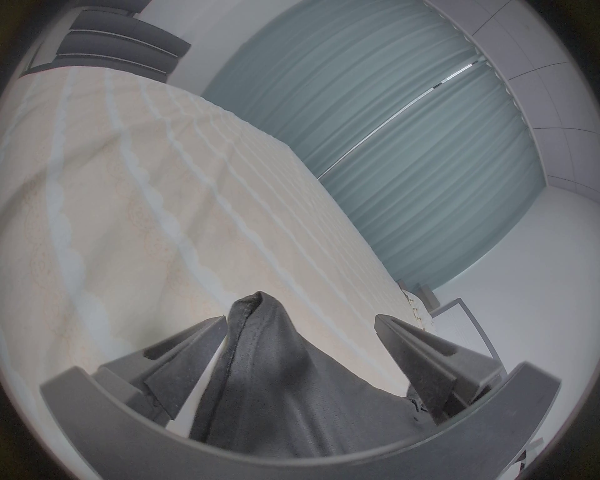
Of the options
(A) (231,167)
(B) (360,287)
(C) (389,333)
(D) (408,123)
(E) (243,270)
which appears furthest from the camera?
(D) (408,123)

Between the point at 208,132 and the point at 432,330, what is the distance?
144.2 cm

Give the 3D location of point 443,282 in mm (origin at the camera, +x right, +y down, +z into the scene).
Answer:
(1582, 468, 1369)

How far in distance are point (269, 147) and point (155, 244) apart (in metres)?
0.581

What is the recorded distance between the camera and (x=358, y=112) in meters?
1.048

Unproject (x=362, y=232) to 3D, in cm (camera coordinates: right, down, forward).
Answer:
(57.0, -6.5, 139.8)

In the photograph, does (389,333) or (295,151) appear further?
(295,151)

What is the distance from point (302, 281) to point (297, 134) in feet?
4.556

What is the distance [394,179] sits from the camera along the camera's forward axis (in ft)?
3.856

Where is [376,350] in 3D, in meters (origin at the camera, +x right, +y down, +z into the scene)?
(0.140, 0.200, 0.239)

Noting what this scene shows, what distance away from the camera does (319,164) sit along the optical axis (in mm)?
1278

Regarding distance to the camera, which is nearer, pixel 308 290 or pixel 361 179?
pixel 308 290

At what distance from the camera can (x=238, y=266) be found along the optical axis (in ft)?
0.458

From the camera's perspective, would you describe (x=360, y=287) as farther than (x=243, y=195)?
Yes

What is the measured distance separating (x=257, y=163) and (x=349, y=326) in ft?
1.204

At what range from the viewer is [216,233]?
0.462ft

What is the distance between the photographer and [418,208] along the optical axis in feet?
3.946

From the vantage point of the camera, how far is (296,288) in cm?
18.4

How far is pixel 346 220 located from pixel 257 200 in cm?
73.3

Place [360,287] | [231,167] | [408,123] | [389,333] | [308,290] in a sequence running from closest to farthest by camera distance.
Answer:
[389,333] < [308,290] < [231,167] < [360,287] < [408,123]

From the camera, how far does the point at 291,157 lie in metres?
0.789

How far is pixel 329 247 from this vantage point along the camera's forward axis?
0.365 metres

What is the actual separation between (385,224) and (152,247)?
59.62 inches
